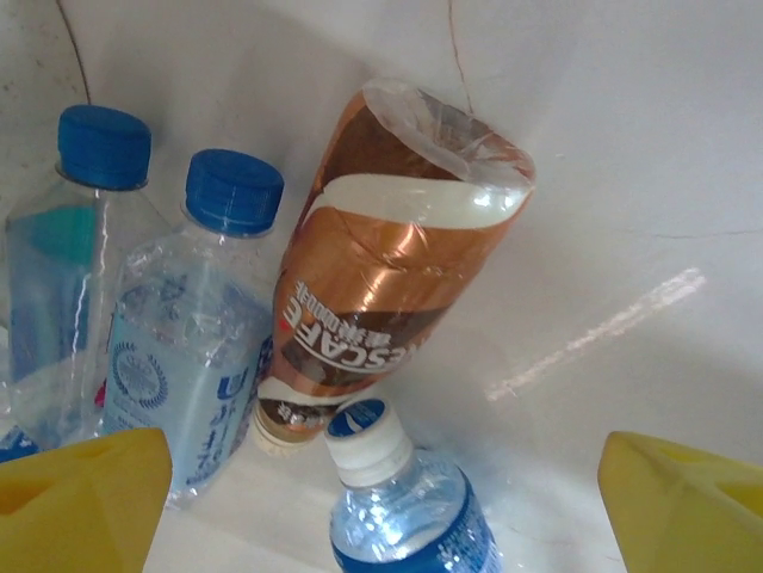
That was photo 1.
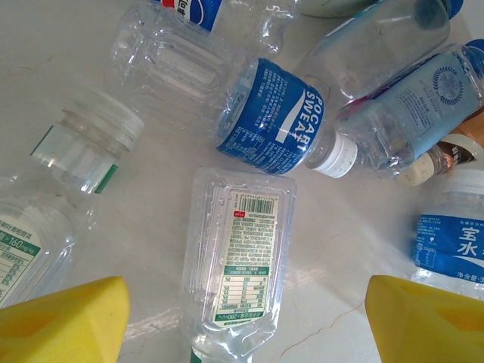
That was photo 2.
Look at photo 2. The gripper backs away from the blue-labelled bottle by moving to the left.
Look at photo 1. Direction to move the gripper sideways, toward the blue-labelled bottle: left.
